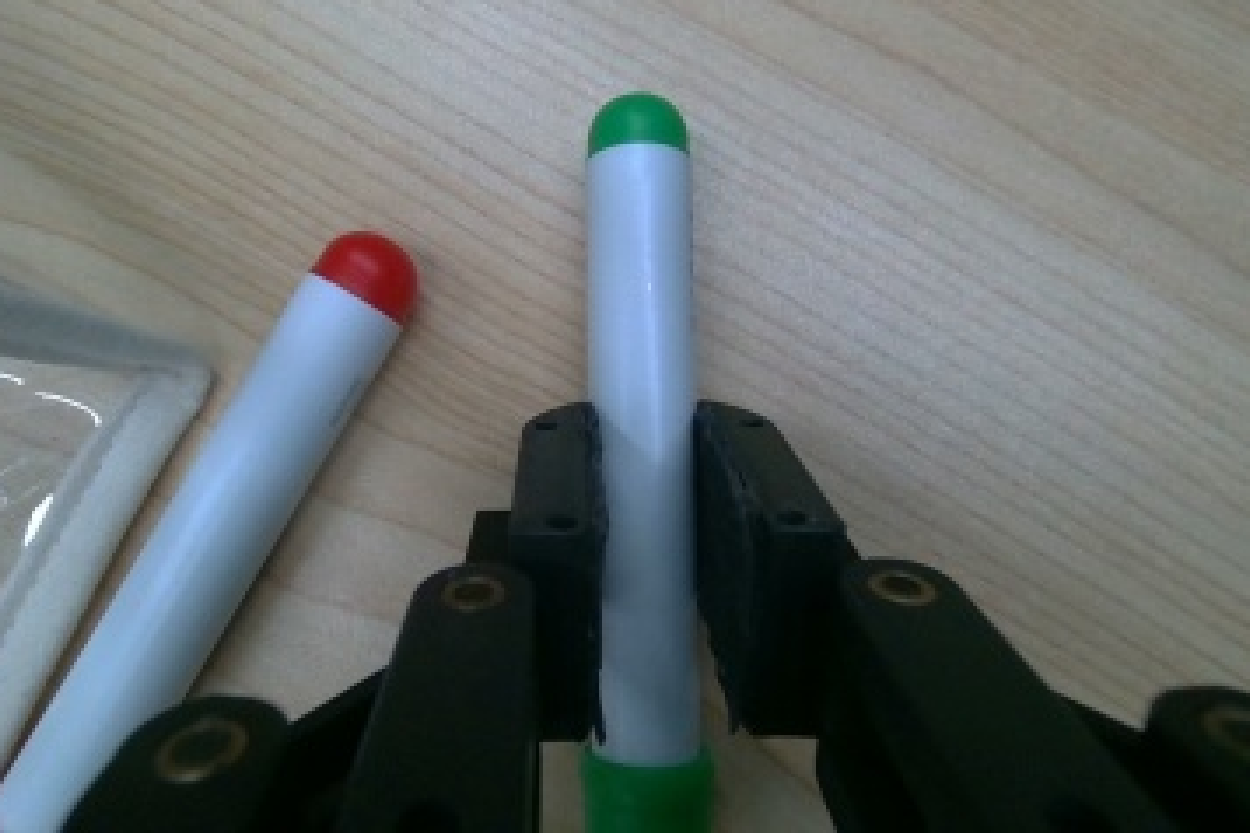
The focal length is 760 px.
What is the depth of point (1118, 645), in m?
0.106
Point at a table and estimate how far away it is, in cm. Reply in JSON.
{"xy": [975, 257], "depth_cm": 11.3}
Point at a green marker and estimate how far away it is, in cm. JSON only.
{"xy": [642, 428], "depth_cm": 8.5}
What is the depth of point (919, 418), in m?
0.111
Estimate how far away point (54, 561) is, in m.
0.108
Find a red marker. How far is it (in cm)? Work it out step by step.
Pixel: (215, 533)
Endpoints: (163, 522), (253, 576)
Apparent size = sqrt((253 - 163)**2 + (576 - 522)**2) = 105 px
Physical size ~ 1.4 cm
Depth = focal length * physical size / apparent size = 760 * 1.4 / 105 = 10.1 cm
